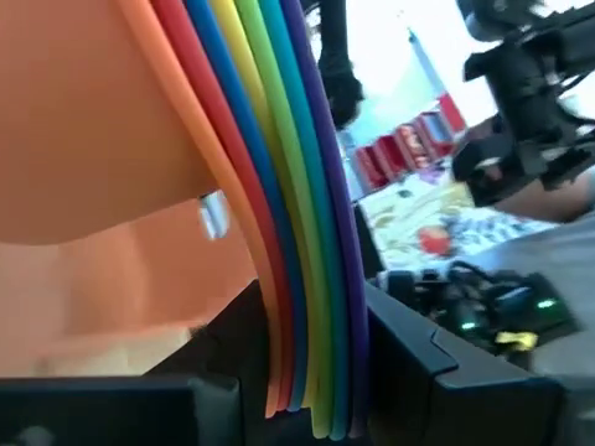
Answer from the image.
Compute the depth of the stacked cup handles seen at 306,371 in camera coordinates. 0.082 m
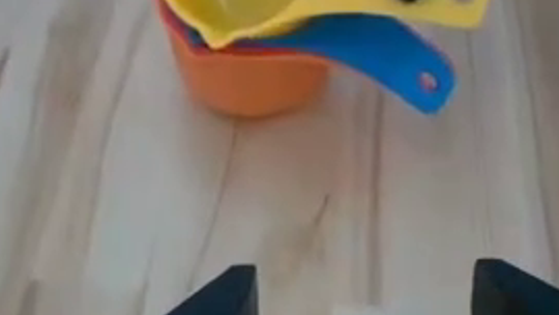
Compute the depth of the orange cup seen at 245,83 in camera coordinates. 0.303 m
